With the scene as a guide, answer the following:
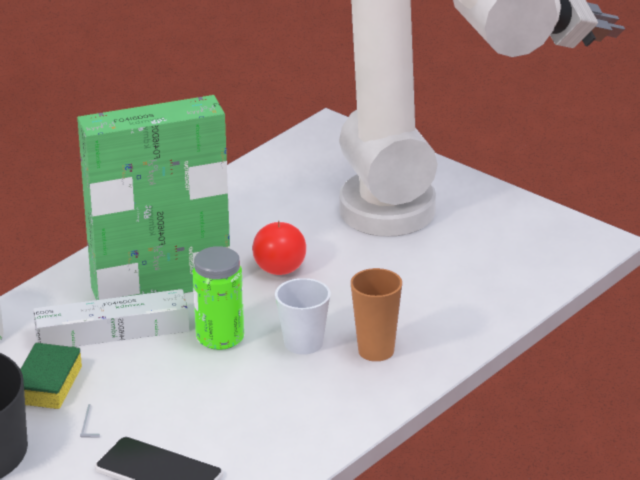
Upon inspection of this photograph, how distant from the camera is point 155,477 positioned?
8.847 ft

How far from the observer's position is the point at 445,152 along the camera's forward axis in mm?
5179

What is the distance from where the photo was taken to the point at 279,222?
304.8cm

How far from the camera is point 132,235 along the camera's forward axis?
2.969 m

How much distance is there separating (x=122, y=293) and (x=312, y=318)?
287mm

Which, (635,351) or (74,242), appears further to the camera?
(74,242)

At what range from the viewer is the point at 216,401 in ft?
9.307

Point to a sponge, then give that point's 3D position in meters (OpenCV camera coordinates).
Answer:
[50, 374], at (-0.339, 0.169, 2.837)

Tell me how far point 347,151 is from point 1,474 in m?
0.739

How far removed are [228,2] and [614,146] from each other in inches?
46.79

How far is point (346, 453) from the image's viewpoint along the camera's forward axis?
9.004 ft

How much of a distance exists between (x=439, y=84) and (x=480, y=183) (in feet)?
7.213

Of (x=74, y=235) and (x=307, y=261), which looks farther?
(x=74, y=235)

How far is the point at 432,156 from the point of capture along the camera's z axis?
3117mm

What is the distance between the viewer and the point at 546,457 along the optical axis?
13.860 ft

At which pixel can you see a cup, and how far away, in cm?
(376, 312), 285.4 cm

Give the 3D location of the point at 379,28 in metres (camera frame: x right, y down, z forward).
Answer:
(0.079, -0.282, 3.004)

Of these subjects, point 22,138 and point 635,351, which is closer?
point 635,351

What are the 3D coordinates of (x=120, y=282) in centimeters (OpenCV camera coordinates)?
(-26.6, 5.7, 300.2)
